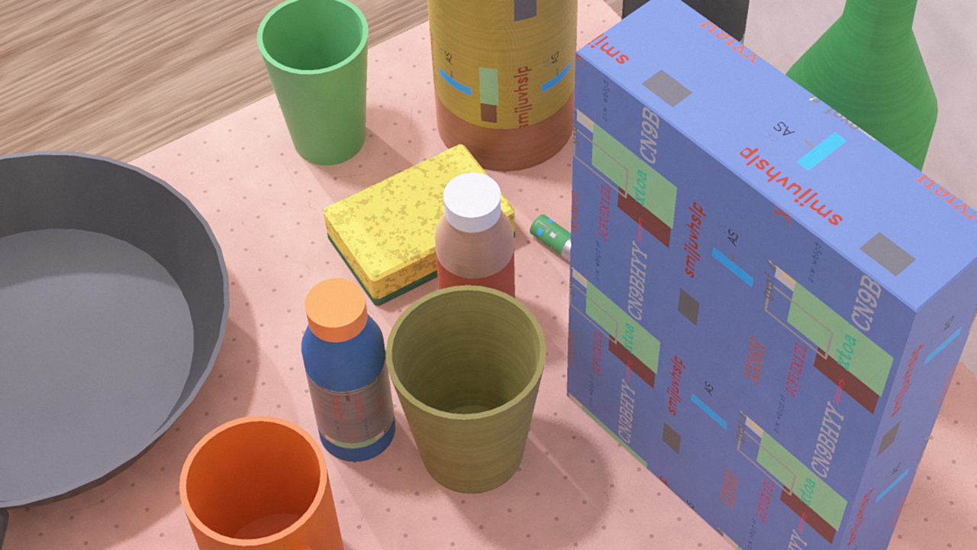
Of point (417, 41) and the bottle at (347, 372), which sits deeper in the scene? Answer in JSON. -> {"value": "point (417, 41)"}
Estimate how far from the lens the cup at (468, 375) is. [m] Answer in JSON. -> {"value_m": 0.881}
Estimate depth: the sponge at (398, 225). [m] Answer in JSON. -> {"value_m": 0.946}
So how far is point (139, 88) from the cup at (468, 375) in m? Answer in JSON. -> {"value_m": 1.508}
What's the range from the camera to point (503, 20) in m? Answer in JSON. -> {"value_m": 0.898}
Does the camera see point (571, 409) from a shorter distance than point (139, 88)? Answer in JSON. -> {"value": true}
